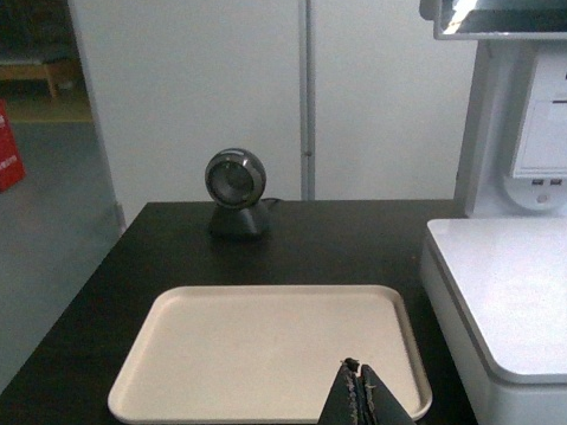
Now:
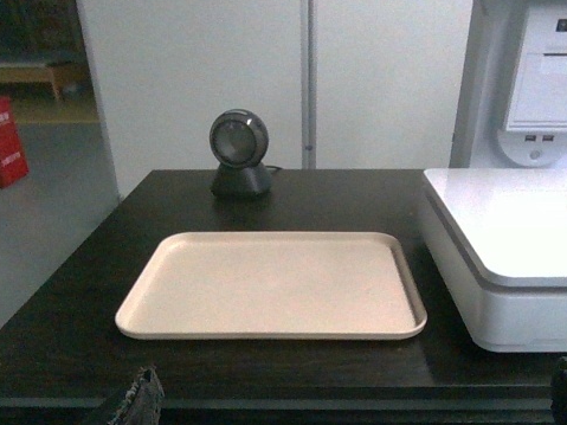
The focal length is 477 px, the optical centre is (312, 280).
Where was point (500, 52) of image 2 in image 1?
[506, 97]
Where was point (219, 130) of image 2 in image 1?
[215, 171]
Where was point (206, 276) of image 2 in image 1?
[202, 340]
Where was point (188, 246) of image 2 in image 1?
[184, 304]
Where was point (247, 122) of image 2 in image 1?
[244, 163]
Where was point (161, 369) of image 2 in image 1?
out of view
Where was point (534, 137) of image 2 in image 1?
[541, 182]
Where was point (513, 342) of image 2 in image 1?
out of view
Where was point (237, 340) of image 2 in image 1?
[234, 423]
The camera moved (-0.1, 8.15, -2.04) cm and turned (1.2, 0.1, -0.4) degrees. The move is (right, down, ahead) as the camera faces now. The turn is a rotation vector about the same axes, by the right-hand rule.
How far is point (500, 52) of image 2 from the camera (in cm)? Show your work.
Same point in image 1: (506, 97)
Lens distortion: small
With the camera's turn undone = (506, 97) rotated by (-1.2, -0.1, 0.4) degrees = (505, 110)
Parallax in y = 110 - 52 = 58 px
Pixels from centre = 110 - 280 = -170 px
Depth = (focal length * move down - pixels from centre * move ahead) / parallax = (477 * 8.15 - (-170) * (-2.04)) / 58 = (3887.55 - 346.8) / 58 = 3540.75 / 58 = 61.0 cm
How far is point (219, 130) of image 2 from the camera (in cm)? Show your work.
Same point in image 1: (215, 171)
Lens distortion: small
With the camera's turn undone = (215, 171) rotated by (-1.2, -0.1, 0.4) degrees = (215, 181)
Parallax in y = 181 - 130 = 51 px
Pixels from centre = 181 - 280 = -99 px
Depth = (focal length * move down - pixels from centre * move ahead) / parallax = (477 * 8.15 - (-99) * (-2.04)) / 51 = (3887.55 - 201.96) / 51 = 3685.59 / 51 = 72.3 cm
